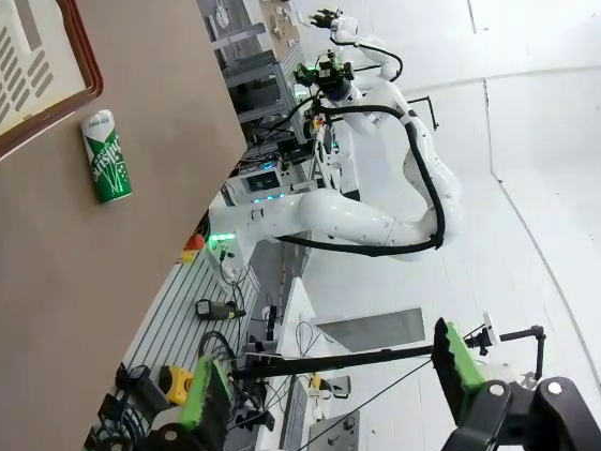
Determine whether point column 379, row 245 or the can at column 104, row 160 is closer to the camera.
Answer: The can at column 104, row 160.
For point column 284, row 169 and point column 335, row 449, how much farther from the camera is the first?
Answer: Approximately 6.9 feet.
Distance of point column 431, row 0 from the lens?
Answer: Approximately 11.1 feet.
